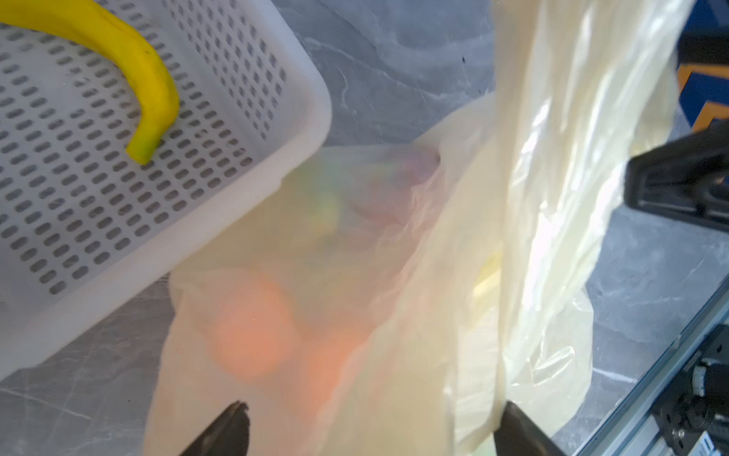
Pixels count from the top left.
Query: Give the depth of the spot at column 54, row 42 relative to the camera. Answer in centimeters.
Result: 25.7cm
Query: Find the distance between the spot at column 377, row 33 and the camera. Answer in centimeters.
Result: 35.5cm
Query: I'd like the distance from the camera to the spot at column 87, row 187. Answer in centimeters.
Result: 24.7cm
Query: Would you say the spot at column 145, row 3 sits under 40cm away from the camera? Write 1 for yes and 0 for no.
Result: 1
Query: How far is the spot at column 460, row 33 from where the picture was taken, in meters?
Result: 0.389m
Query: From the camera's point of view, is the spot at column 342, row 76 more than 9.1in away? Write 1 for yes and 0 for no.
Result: 1
